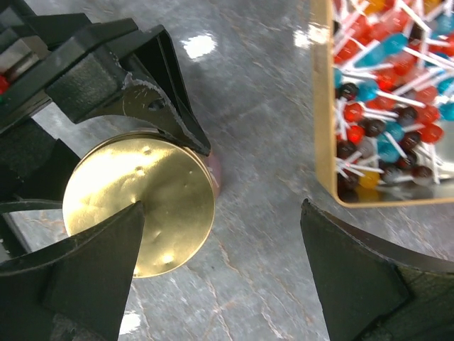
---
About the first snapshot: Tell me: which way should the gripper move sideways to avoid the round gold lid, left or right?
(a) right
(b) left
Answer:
(a) right
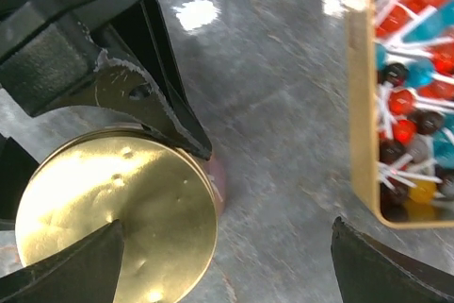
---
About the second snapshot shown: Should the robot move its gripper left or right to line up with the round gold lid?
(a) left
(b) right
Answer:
(a) left
